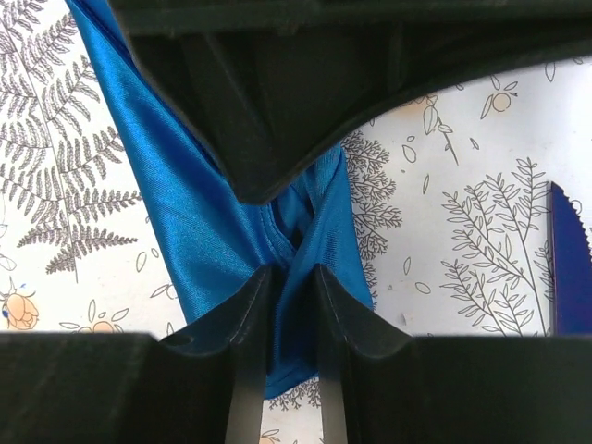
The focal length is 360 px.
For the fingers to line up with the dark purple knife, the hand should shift 4.7 inches to the right.
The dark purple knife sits 6.1 inches from the camera.
